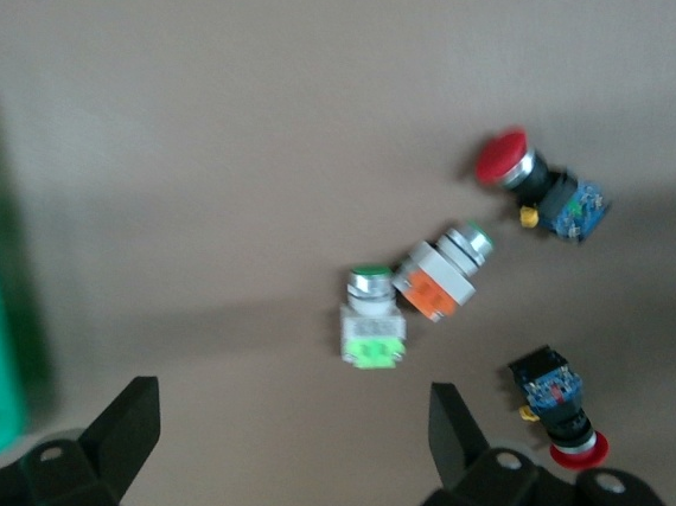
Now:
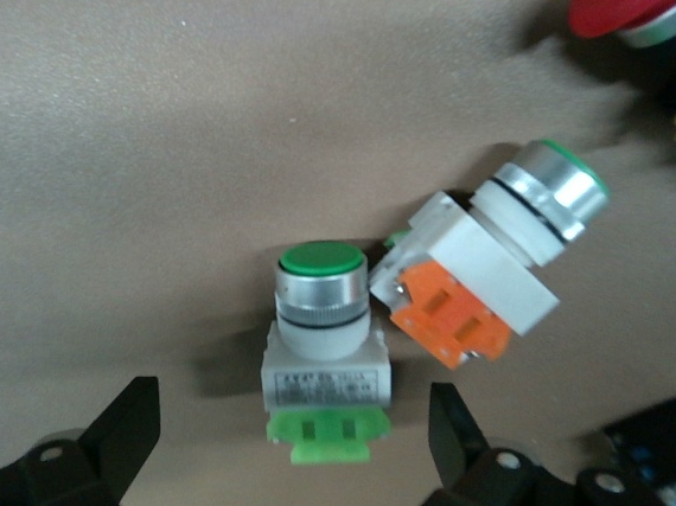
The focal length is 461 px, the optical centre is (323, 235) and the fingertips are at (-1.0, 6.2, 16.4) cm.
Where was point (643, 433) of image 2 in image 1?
[526, 364]
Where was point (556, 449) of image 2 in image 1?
[484, 376]
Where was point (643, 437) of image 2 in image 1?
[525, 365]
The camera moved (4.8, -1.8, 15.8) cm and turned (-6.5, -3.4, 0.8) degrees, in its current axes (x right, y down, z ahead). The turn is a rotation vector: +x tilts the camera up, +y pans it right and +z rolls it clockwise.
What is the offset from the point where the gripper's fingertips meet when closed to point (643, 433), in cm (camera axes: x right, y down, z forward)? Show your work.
Same point in image 1: (526, 364)
Lens distortion: small
Without the rotation = (526, 364) rotated by (6.5, 3.4, -0.8) degrees = (555, 309)
Shift in y = 309 − 433 = -124 px
Pixels from centre = 309 − 235 = 74 px
Depth = (focal length × move down − pixels from centre × move ahead) ÷ shift = (461 × (-1.8) − 74 × 15.8) ÷ (-124) = (-829.8 − 1169.2) ÷ (-124) = -1999 ÷ (-124) = 16.1 cm
Right of the camera ≈ 11.3 cm
Down from the camera ≈ 7.0 cm
From the fingertips = (right, down, depth) − fingertips = (11.3, 7.0, 16.1) − (-1.0, 6.2, 16.4) = (12.3, 0.8, -0.3) cm
Between the fingers? no
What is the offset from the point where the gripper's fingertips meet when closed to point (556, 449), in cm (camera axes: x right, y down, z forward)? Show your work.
Same point in image 1: (484, 376)
Lens distortion: small
Without the rotation = (484, 376) rotated by (6.5, 3.4, -0.8) degrees = (512, 321)
Shift in y = 321 − 449 = -128 px
Pixels from centre = 321 − 235 = 86 px
Depth = (focal length × move down − pixels from centre × move ahead) ÷ shift = (461 × (-1.8) − 86 × 15.8) ÷ (-128) = (-829.8 − 1358.8) ÷ (-128) = -2188.6 ÷ (-128) = 17.1 cm
Right of the camera ≈ 8.7 cm
Down from the camera ≈ 8.1 cm
From the fingertips = (right, down, depth) − fingertips = (8.7, 8.1, 17.1) − (-1.0, 6.2, 16.4) = (9.7, 1.9, 0.7) cm
Between the fingers? no
